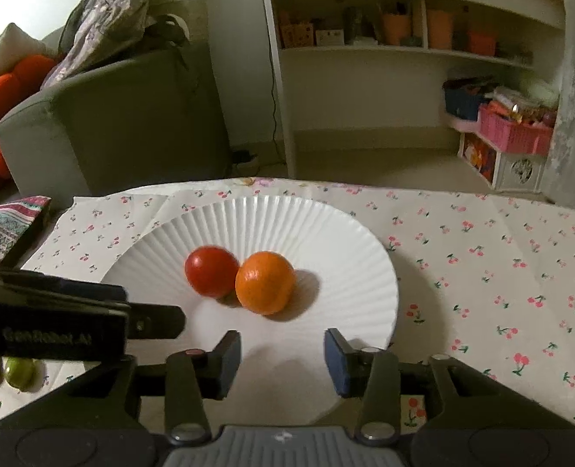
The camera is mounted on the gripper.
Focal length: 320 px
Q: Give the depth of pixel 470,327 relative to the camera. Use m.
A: Roughly 0.195 meters.
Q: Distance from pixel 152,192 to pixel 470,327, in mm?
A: Roughly 400 millimeters.
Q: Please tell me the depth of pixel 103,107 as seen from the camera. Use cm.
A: Roughly 43.8 centimeters.
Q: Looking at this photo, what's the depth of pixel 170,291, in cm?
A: Roughly 23.5 centimeters.
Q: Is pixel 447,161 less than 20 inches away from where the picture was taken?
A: No.
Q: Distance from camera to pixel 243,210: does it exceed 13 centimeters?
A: Yes.
